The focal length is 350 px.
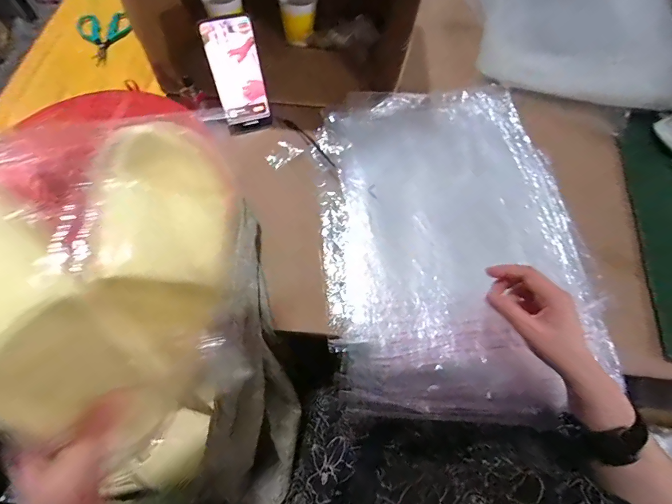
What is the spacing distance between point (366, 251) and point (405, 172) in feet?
0.537

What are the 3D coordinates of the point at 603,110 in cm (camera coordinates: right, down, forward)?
(50.2, -26.5, 66.2)

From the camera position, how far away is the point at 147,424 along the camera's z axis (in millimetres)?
301

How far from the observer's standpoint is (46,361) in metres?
0.232

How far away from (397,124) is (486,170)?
169 mm

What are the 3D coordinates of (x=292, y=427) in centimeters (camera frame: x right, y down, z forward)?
(-6.3, 25.4, 51.1)

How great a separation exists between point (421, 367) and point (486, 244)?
21.6 centimetres

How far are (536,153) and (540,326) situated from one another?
351 mm

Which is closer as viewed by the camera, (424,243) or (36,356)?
(36,356)

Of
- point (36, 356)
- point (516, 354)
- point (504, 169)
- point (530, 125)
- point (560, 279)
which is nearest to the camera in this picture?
point (36, 356)

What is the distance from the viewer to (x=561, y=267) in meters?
0.509

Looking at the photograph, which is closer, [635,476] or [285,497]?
[635,476]

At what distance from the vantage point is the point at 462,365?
0.452 metres

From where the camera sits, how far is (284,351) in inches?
19.59

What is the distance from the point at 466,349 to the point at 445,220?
19.6cm

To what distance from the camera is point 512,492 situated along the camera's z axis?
25.5 cm

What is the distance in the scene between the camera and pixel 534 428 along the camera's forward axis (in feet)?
1.451

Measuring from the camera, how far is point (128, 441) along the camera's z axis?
0.289 metres

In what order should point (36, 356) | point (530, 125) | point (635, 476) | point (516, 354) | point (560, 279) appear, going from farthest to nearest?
point (530, 125) → point (560, 279) → point (516, 354) → point (635, 476) → point (36, 356)

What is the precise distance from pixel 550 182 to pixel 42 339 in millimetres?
672

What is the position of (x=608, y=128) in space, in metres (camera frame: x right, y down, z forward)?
(0.518, -0.236, 0.671)

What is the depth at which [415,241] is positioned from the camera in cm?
52.1

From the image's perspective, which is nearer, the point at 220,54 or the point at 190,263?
the point at 190,263
